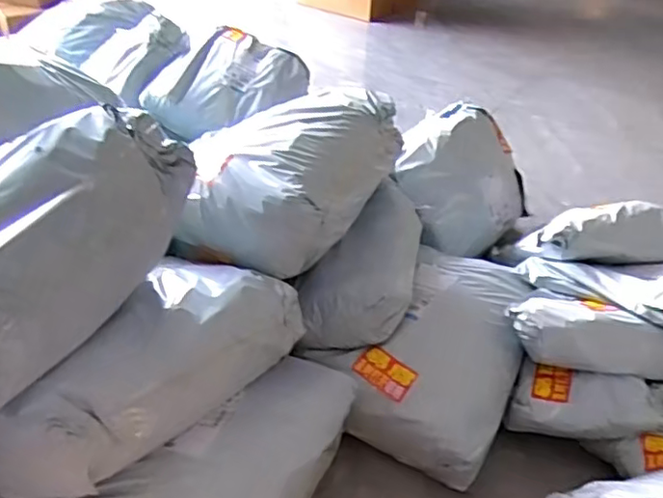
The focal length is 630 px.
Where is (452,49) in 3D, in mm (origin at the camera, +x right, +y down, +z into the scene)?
(437, -719, 2266)

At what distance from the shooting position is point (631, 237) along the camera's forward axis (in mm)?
1039

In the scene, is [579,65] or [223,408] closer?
[223,408]

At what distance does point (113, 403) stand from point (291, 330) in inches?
9.90

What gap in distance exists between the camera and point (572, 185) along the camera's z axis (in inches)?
63.41

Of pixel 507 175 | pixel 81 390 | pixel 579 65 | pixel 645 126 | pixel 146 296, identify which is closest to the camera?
pixel 81 390

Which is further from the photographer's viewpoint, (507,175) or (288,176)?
(507,175)

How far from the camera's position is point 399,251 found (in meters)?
0.952

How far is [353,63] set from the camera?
2.401 meters

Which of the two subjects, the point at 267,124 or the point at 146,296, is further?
the point at 267,124

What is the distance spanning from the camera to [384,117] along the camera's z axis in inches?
38.14

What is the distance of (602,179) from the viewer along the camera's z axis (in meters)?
1.656

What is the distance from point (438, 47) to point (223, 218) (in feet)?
5.512

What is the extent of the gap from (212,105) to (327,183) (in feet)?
1.844

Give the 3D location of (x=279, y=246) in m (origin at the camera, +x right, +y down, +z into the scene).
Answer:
(-0.068, -0.003, 0.826)

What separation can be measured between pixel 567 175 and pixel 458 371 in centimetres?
97.5

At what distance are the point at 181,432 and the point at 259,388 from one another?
125 millimetres

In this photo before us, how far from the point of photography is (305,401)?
81.8cm

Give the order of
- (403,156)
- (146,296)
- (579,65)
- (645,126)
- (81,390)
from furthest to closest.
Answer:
(579,65)
(645,126)
(403,156)
(146,296)
(81,390)

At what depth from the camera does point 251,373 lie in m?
0.817

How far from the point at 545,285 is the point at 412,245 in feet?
0.727

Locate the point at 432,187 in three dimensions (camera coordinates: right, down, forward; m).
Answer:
(0.186, -0.113, 1.161)

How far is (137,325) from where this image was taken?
2.270 feet
